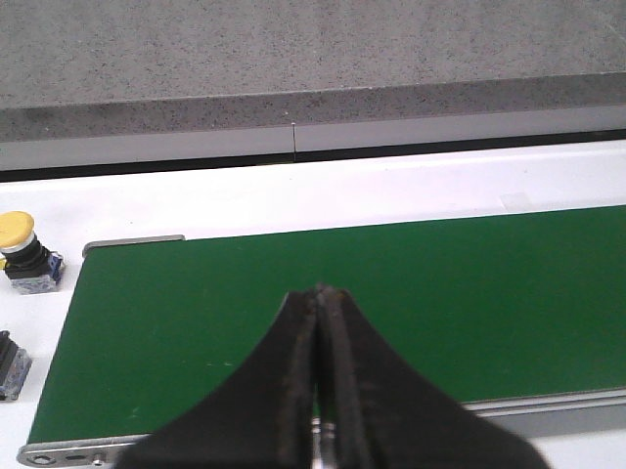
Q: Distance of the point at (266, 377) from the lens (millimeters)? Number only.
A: 74
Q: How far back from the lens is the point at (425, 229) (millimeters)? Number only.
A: 389
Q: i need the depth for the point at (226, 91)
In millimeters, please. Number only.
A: 485
